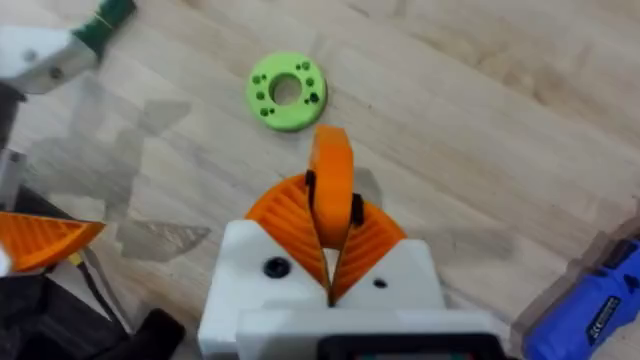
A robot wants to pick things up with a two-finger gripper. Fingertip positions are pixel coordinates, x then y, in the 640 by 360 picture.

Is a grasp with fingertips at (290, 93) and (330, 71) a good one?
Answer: Yes

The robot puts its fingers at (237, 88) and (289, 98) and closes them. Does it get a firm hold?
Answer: Yes

